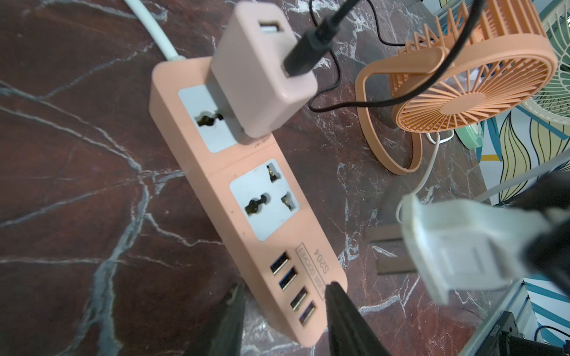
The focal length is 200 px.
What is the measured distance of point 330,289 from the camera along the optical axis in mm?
89

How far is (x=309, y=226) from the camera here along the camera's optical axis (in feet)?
0.410

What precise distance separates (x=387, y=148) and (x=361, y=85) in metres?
0.083

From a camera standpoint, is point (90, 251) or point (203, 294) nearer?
point (90, 251)

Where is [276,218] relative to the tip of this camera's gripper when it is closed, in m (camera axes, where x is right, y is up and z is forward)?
(-0.004, 0.029, 0.018)

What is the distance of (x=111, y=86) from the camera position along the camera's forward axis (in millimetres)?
109

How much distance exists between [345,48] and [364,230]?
0.218 m

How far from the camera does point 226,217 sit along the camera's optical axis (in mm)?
100

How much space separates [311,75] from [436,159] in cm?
37.5

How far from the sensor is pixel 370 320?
178 millimetres

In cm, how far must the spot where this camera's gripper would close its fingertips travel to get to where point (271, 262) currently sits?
1.5

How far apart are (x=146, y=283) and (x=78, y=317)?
0.081ft

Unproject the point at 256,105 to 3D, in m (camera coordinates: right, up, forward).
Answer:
(-0.012, 0.029, 0.085)

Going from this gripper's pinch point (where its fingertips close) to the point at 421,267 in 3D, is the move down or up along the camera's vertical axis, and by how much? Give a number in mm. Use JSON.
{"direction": "up", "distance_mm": 27}

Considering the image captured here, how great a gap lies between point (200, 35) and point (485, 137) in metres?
0.750

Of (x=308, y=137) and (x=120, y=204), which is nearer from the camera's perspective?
(x=120, y=204)

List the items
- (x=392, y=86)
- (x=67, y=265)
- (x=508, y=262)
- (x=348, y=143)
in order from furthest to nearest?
(x=392, y=86) > (x=348, y=143) > (x=67, y=265) > (x=508, y=262)

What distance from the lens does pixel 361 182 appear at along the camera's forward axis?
21.6 centimetres

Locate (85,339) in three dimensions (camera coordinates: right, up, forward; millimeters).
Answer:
(-84, -64, 84)

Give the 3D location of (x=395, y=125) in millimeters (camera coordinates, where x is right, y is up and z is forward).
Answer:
(164, 71, 293)

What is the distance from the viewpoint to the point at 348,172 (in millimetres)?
208

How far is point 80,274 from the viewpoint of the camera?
0.087 m

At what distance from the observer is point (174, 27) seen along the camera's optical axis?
137 millimetres

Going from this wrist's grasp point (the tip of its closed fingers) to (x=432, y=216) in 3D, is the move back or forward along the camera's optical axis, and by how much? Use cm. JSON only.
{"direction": "back", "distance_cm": 4.0}

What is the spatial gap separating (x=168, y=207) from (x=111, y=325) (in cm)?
5.3

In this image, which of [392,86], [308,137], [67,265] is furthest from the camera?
[392,86]

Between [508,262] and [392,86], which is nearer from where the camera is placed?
[508,262]
